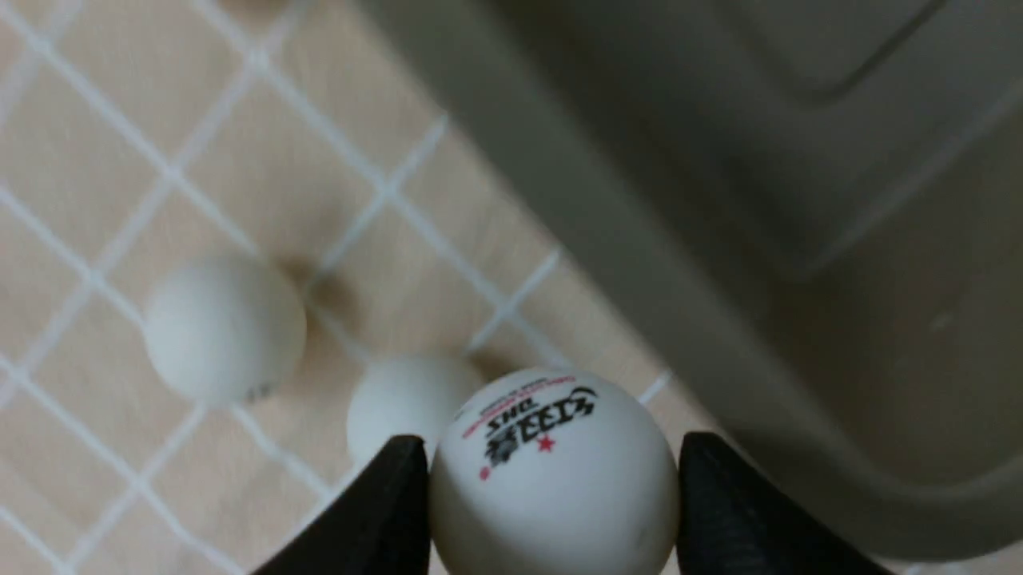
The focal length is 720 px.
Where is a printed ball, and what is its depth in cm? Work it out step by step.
Location: (552, 472)
Edge pixels: (431, 471), (676, 471)
Size in pixels = 676 − 431 = 245 px
Physical size ≈ 3.4 cm
Depth = focal length × physical size ÷ size in pixels = 720 × 3.4 ÷ 245 = 10.0 cm
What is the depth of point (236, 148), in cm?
19.5
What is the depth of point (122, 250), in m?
0.20
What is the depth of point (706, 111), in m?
0.18
